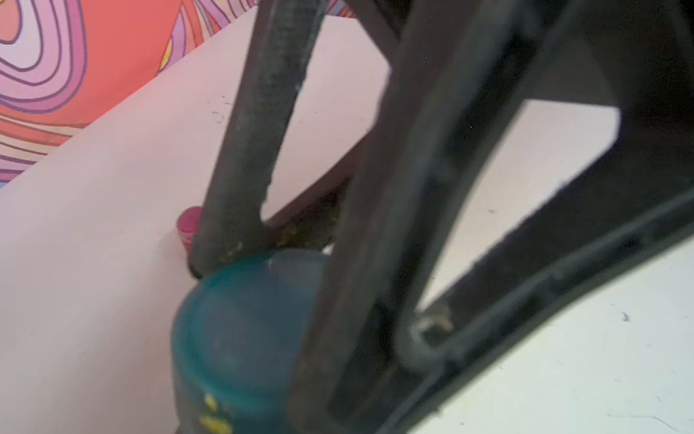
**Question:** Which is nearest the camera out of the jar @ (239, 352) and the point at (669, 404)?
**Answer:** jar @ (239, 352)

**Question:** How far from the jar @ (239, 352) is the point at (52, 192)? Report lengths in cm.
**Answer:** 53.9

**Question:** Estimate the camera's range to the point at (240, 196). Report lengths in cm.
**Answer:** 8.4

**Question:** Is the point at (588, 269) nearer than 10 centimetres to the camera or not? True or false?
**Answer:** true

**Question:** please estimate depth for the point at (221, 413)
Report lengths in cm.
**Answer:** 6.3

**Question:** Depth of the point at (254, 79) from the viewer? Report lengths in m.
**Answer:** 0.082

